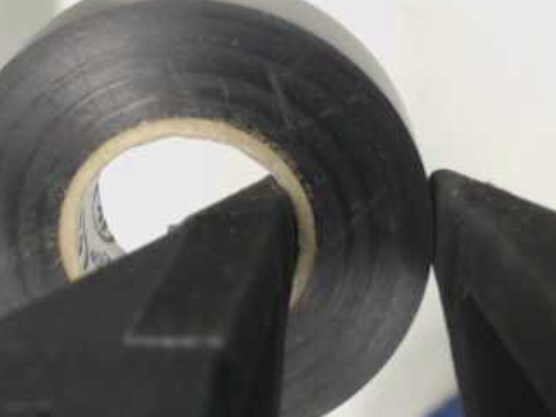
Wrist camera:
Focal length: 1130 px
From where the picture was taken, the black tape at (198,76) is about 15.1 centimeters away.
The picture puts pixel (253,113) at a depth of 15.3 centimeters.
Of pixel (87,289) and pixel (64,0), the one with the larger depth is pixel (64,0).
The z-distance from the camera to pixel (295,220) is 14.2 centimeters.
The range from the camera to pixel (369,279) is 16.0 centimeters.
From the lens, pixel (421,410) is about 26.4 centimeters away.
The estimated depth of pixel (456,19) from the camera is 26.5 centimeters.
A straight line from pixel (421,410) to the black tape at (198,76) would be 13.8 centimeters long.
